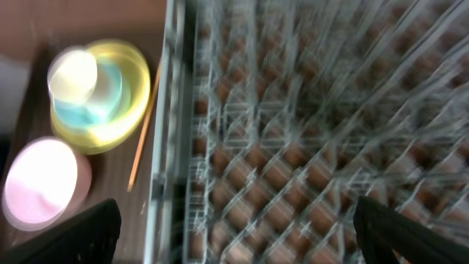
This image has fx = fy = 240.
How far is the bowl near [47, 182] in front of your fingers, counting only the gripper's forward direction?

about 0.247 metres

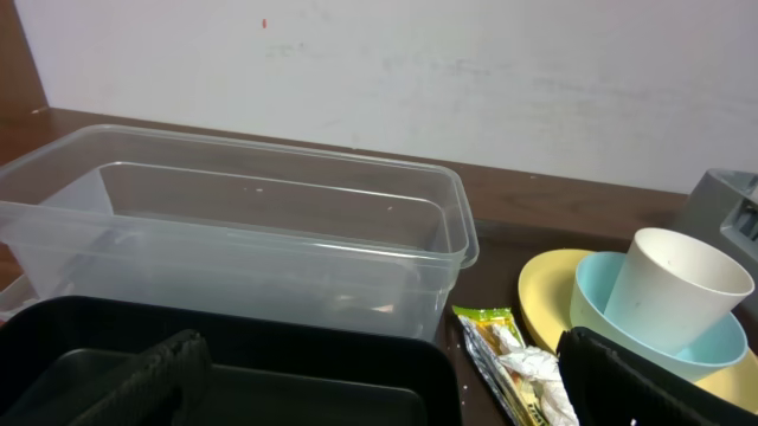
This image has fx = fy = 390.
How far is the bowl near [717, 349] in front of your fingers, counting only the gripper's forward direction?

about 0.135 metres

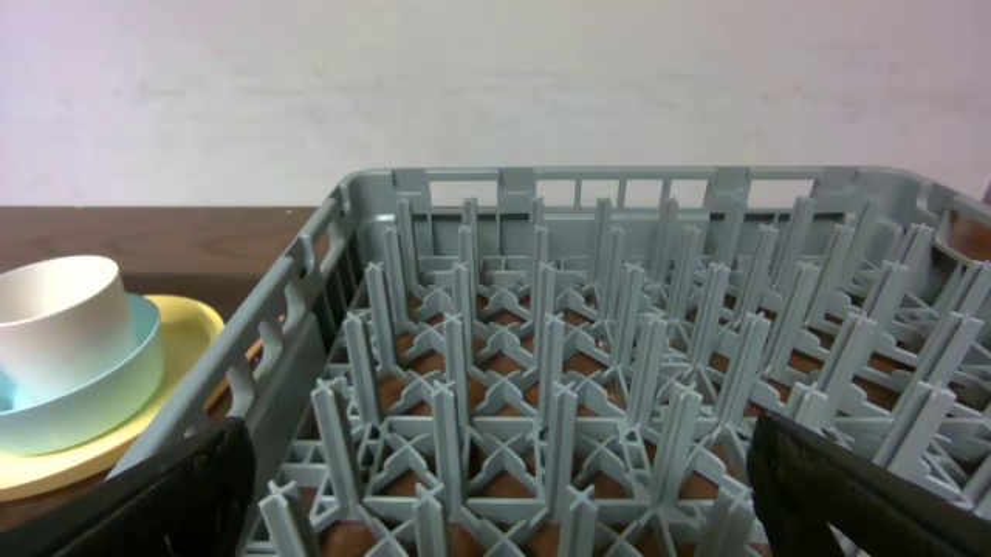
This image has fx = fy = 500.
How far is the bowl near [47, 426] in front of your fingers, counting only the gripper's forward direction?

about 0.145 metres

